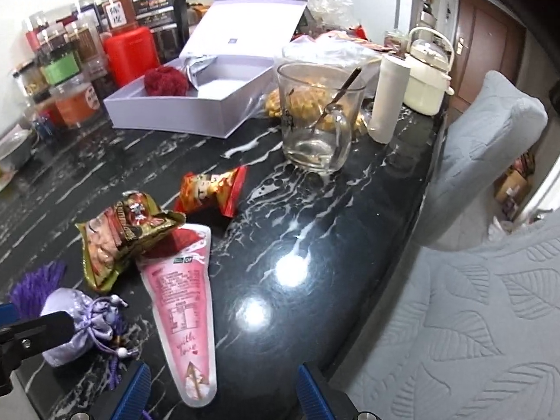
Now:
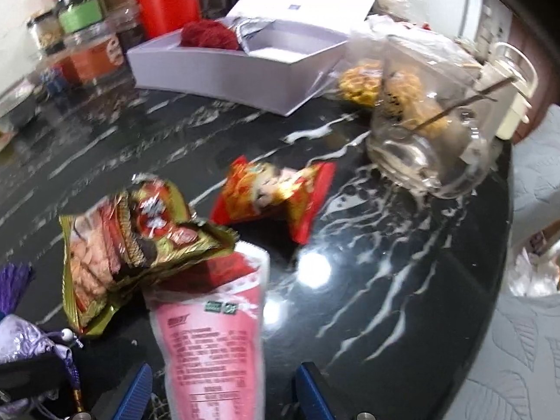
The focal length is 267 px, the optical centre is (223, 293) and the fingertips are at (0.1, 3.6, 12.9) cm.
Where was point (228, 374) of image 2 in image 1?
[189, 293]
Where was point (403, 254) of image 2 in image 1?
[309, 215]
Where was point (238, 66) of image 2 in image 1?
[187, 105]
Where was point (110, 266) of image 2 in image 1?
[115, 242]
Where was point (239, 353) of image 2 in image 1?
[195, 282]
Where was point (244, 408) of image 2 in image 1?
[200, 312]
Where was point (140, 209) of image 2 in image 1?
[130, 210]
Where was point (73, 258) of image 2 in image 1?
[90, 244]
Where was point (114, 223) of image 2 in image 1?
[115, 219]
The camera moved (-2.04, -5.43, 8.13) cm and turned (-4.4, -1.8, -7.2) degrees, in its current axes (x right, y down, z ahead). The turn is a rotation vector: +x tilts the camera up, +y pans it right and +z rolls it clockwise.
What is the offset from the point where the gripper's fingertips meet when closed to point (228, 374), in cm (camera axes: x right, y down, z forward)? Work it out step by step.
Same point in image 1: (189, 293)
Lens distortion: small
With the camera's turn undone = (189, 293) rotated by (4.4, 1.8, 7.2) degrees = (199, 269)
Parallax in y = 269 − 374 = -105 px
Pixels from centre = 269 − 293 = -24 px
Depth = (focal length × move down − pixels from centre × move ahead) ÷ parallax = (267 × (-5.43) − (-24) × 8.13) ÷ (-105) = (-1449.81 − (-195.12)) ÷ (-105) = -1254.69 ÷ (-105) = 11.9 cm
Right of the camera = (x − centre x) × depth ÷ focal length = (228 − 223) × 11.9 ÷ 267 = 0.2 cm
Down from the camera = (y − centre y) × depth ÷ focal length = (374 − 293) × 11.9 ÷ 267 = 3.6 cm
From the fingertips = (right, down, depth) − fingertips = (0.2, 3.6, 11.9) − (0.1, 3.6, 12.9) = (0.1, 0.0, -1.0) cm
Would the fingertips close on that exact spot? yes
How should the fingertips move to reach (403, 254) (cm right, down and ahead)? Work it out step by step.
Same point in image 1: (309, 215)
Lens distortion: too large to triangulate
Depth by eye ≈ 14.5 cm
Right of the camera ≈ 11.9 cm
Down from the camera ≈ -2.6 cm
From the fingertips = (right, down, depth) − fingertips = (11.9, -2.6, 14.5) − (0.1, 3.6, 12.9) = (11.8, -6.2, 1.6) cm
Would the fingertips close on that exact spot? no
